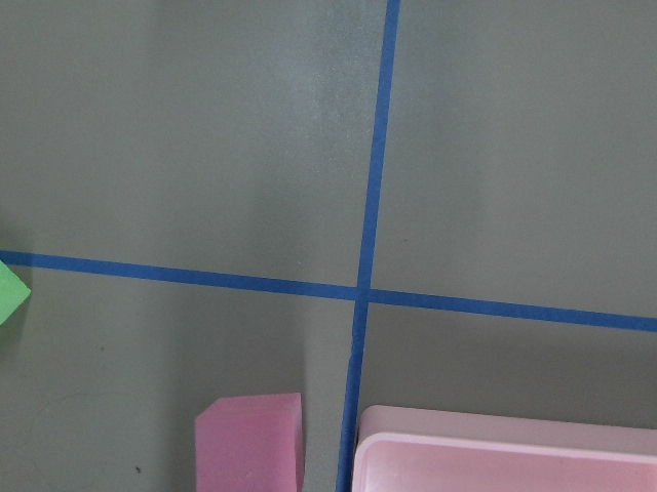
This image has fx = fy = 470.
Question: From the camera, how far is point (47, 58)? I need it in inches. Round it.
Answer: 15 in

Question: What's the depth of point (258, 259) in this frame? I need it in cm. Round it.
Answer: 36 cm

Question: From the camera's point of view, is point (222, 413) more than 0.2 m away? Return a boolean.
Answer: True

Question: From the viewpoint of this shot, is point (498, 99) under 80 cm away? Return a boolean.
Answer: True

